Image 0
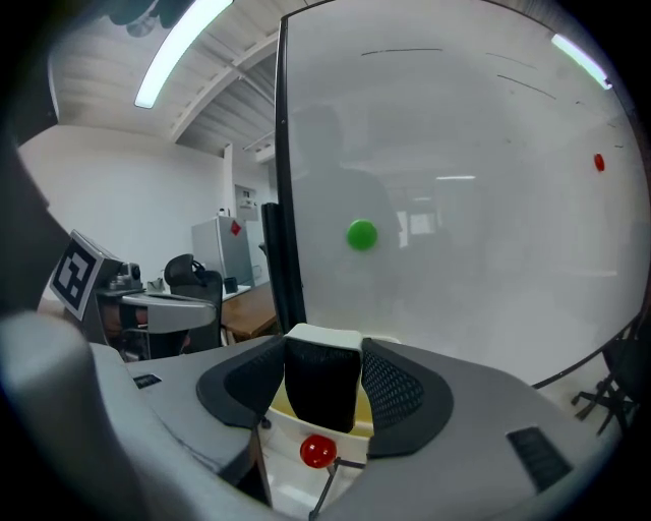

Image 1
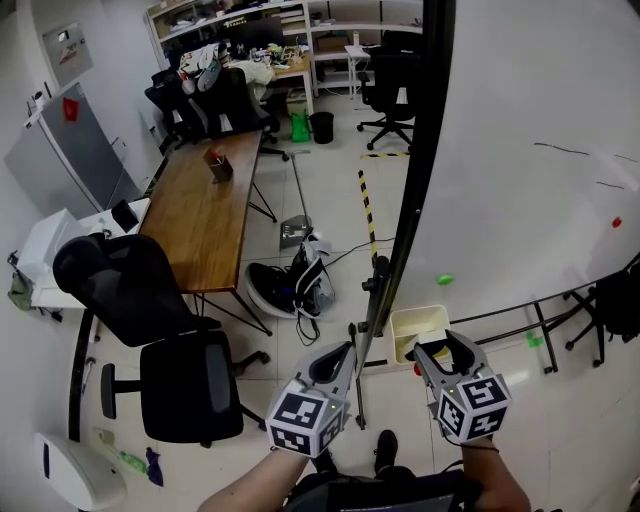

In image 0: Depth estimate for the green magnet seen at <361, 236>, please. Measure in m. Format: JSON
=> {"result_m": 0.17}
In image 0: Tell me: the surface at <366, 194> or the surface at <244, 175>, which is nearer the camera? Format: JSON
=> {"result": "surface at <366, 194>"}
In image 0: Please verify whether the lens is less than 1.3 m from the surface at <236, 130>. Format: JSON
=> {"result": false}
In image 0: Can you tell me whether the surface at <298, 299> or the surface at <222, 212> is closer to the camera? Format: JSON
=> {"result": "surface at <298, 299>"}
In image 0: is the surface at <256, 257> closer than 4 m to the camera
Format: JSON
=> {"result": true}
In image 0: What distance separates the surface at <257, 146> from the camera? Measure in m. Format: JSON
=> {"result_m": 2.83}
